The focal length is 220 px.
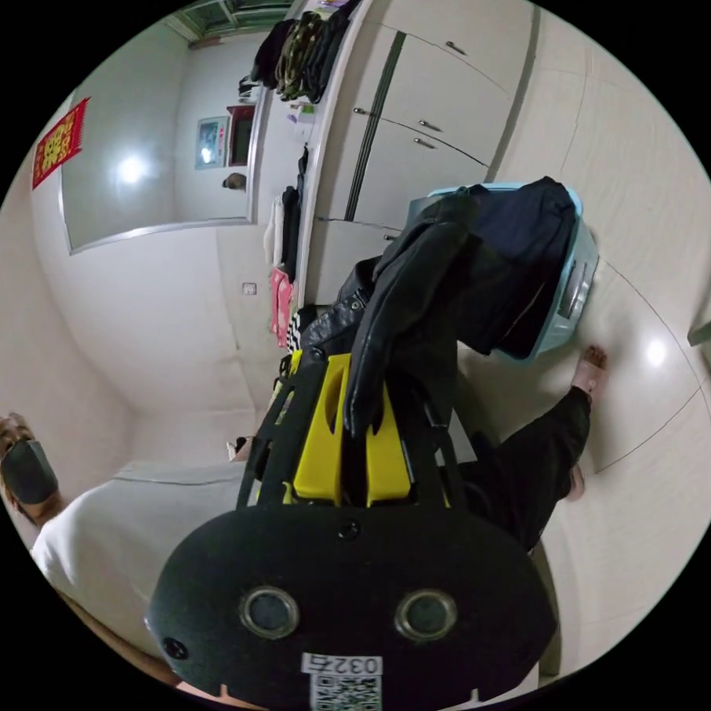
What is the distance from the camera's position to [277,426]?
0.250 feet

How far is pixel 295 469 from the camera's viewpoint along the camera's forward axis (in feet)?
0.207

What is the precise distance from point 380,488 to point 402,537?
0.018 metres

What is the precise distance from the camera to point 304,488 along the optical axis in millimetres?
57

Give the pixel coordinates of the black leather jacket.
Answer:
(408, 318)

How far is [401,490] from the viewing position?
5.8 centimetres

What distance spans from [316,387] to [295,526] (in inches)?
2.25

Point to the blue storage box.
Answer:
(574, 287)

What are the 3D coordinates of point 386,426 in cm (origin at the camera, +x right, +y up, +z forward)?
(1.1, -2.6, 7.8)

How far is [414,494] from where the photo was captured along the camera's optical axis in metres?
0.058

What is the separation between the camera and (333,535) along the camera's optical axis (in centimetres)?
4.2

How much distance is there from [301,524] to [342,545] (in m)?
0.011

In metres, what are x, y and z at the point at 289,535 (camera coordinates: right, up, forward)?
(-0.015, -0.042, 0.041)

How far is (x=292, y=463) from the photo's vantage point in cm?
6.4

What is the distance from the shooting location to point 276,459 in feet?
0.212
